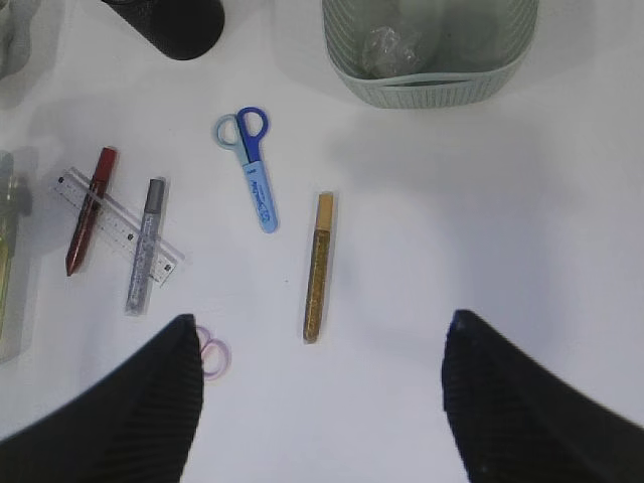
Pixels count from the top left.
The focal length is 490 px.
<question>The blue scissors at pixel (245, 145) vs the basket at pixel (455, 79), closer to tool tip?
A. the blue scissors
B. the basket</question>
<answer>B</answer>
<question>Would you say the gold glue stick at pixel (325, 201) is less than 70 centimeters from the gripper's fingertips?
A. No
B. Yes</question>
<answer>B</answer>
